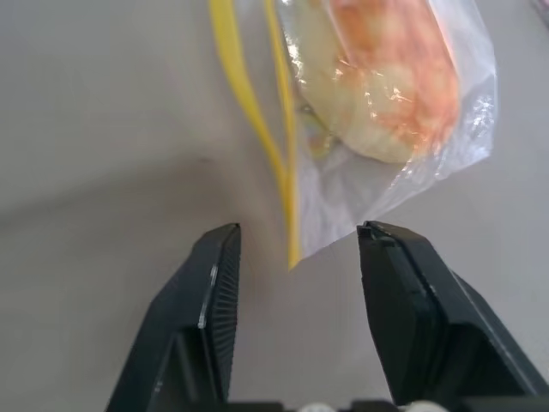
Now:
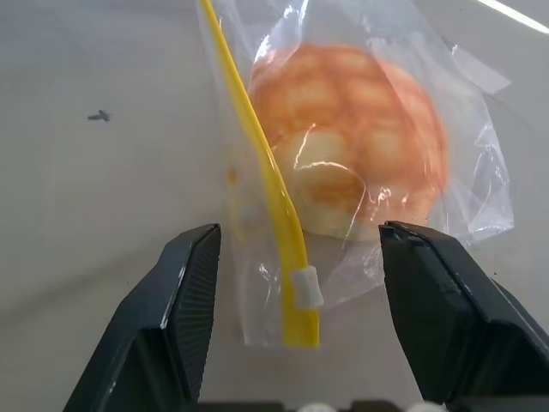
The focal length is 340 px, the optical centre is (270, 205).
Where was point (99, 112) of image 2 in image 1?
out of view
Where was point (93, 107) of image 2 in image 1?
out of view
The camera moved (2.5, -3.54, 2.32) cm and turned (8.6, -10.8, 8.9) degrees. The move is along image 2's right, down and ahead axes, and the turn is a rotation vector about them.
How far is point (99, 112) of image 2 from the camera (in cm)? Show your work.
Match in image 1: out of view, so can't triangulate
Depth by eye ≈ 15.0 cm
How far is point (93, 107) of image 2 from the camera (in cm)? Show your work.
Match in image 1: out of view, so can't triangulate
Depth by eye ≈ 15.1 cm
